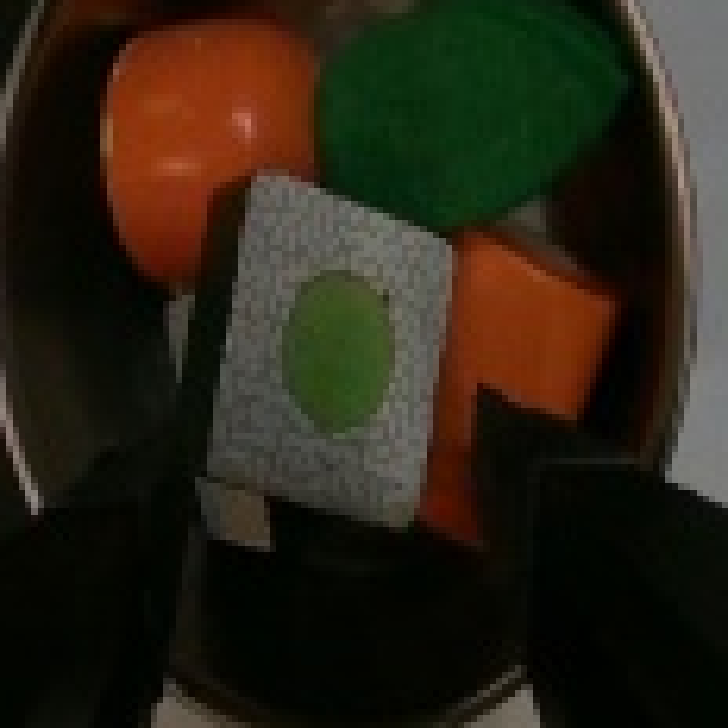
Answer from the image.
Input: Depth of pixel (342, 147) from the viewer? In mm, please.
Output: 175 mm
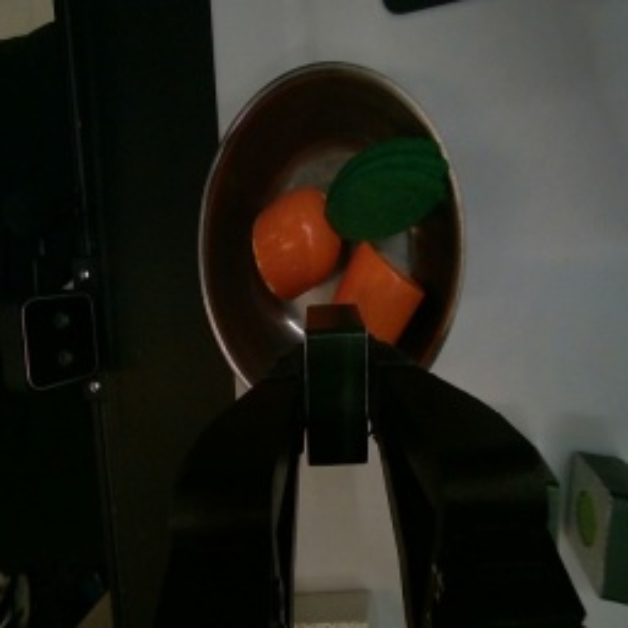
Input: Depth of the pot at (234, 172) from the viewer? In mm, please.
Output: 198 mm
